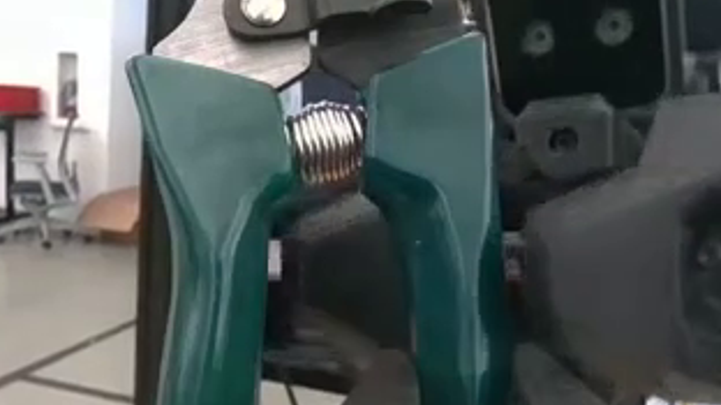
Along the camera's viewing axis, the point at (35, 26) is 5.454 m out.
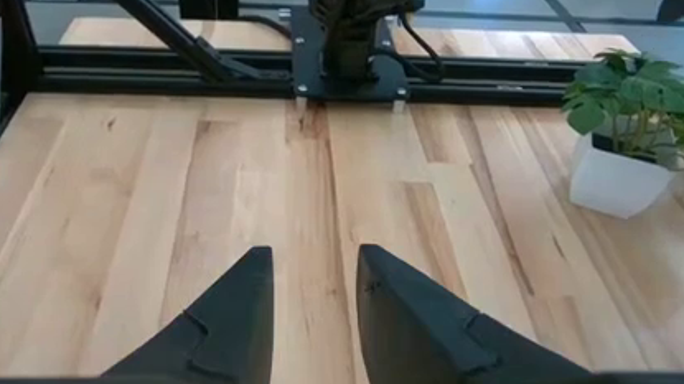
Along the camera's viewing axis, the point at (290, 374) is 0.359 m out.
